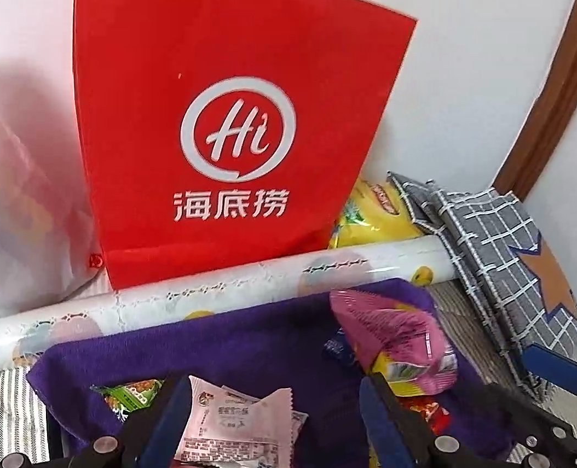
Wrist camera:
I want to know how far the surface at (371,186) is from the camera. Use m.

Depth: 0.435 m.

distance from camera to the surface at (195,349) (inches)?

9.5 in, roughly.

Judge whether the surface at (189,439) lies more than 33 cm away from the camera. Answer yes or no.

No.

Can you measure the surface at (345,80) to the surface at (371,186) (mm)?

Approximately 225 mm.

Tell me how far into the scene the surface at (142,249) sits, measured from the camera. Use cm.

Its depth is about 26.8 cm.

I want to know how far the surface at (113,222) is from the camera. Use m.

Around 0.241 m.

